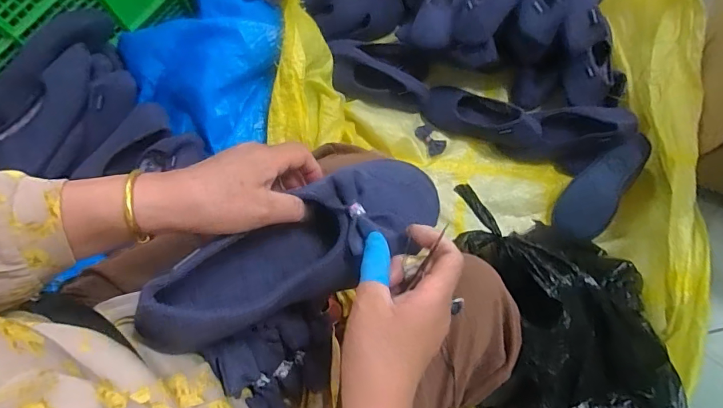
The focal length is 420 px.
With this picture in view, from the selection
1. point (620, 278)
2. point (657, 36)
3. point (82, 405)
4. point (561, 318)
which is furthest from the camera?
point (657, 36)

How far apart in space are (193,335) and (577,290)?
46.6 centimetres

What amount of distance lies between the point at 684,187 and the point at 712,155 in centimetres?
9.4

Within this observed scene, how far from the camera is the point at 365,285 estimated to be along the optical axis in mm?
291

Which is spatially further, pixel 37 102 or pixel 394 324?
pixel 37 102

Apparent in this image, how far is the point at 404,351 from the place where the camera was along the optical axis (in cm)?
27.2

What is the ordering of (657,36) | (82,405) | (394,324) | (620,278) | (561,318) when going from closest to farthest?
(82,405) < (394,324) < (561,318) < (620,278) < (657,36)

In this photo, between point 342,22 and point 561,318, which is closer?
point 561,318

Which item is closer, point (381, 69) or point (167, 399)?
point (167, 399)

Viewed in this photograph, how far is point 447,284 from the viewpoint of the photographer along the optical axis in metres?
0.292

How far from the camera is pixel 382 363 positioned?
0.269 meters

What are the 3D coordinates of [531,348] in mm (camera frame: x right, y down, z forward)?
(205, 173, 508)

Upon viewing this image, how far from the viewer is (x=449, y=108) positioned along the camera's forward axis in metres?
0.888

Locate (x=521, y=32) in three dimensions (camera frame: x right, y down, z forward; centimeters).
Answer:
(30.7, -32.9, 80.9)

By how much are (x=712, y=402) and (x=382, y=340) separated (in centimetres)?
82.8

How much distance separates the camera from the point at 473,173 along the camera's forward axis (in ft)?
2.952

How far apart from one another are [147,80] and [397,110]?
499mm

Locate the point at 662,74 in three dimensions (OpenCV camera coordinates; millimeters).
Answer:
(613, -264, 860)

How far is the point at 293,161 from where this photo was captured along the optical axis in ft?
1.159

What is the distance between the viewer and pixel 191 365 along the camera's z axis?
1.061ft

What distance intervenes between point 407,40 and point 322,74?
0.702 ft

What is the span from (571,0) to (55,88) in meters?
0.962

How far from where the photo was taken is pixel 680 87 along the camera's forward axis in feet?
2.762
